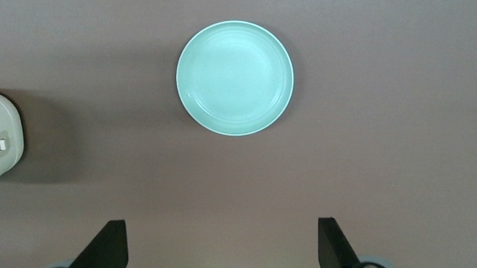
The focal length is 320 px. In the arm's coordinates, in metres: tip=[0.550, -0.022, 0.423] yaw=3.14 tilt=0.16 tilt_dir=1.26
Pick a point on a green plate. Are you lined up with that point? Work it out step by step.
Green plate: at (235, 78)
Going straight down, the gripper lands at: (252, 68)
Offset right in the image ≈ -0.031 m
Offset up in the image ≈ -0.016 m
Image right, in the arm's axes = (cos(yaw), sin(yaw)) = (cos(3.14), sin(3.14)) = (-1.000, 0.002)
Image up, in the arm's axes = (-sin(yaw), cos(yaw)) = (-0.002, -1.000)
Move = offset right * image right + offset up * image up = -0.031 * (-1.000, 0.002) + (-0.016) * (-0.002, -1.000) = (0.031, 0.016) m
New position = tip + move = (0.550, -0.022) + (0.031, 0.016) = (0.581, -0.006) m
Length of the move = sqrt(0.031^2 + 0.016^2) = 0.035 m
Lined up (within 0.02 m)? 0.035 >= 0.02, so no
